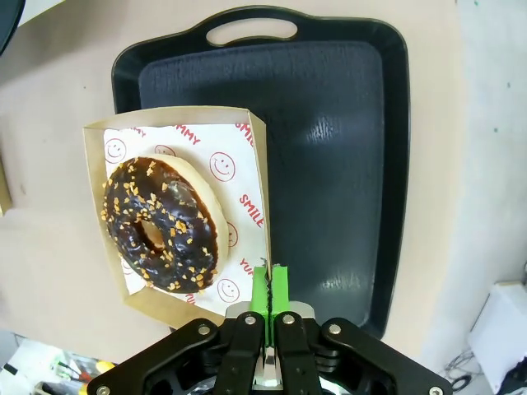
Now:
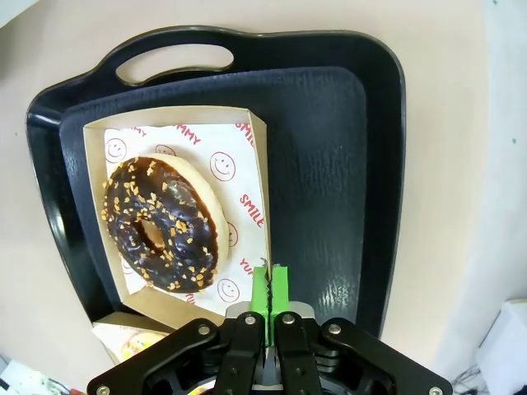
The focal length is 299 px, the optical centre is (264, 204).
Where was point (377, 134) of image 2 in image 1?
[389, 85]
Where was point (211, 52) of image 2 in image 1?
[278, 25]
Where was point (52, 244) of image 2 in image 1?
hidden
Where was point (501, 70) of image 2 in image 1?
[482, 66]
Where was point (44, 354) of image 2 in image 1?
[68, 320]
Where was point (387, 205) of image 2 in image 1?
[399, 132]
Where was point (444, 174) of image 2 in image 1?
[435, 116]
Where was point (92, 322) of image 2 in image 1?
hidden
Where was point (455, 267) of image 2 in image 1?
[450, 190]
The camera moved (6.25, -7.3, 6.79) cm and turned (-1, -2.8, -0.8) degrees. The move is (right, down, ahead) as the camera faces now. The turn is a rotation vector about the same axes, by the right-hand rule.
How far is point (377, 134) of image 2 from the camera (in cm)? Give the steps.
Match in image 1: (389, 85)
Lens distortion: too large to triangulate
Depth by eye: about 18.1 cm
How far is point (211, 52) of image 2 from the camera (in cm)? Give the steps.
Match in image 1: (278, 25)
Lens distortion: too large to triangulate
Depth by eye: about 17.6 cm
